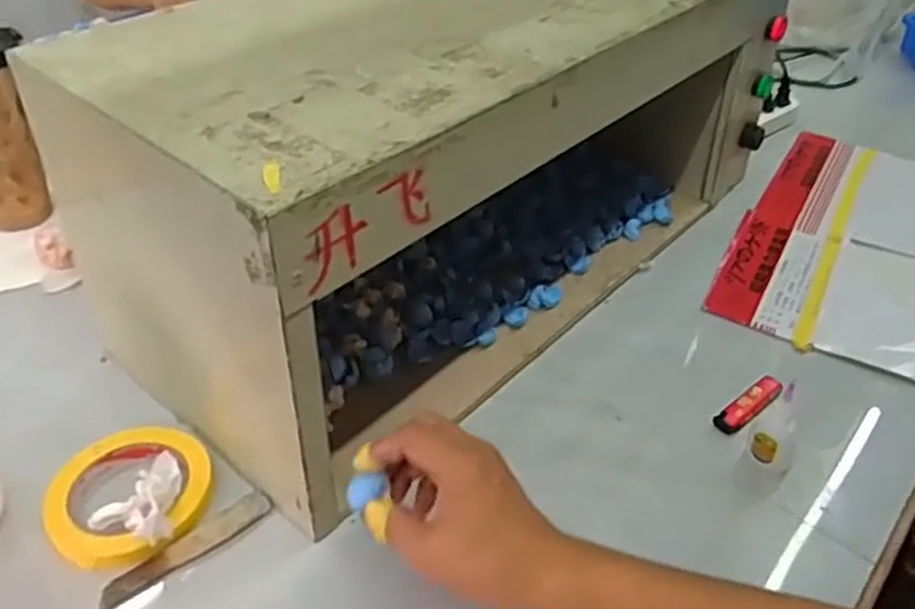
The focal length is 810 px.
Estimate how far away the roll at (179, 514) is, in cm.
58.4
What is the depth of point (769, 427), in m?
0.61
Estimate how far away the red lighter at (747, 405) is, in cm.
68.5
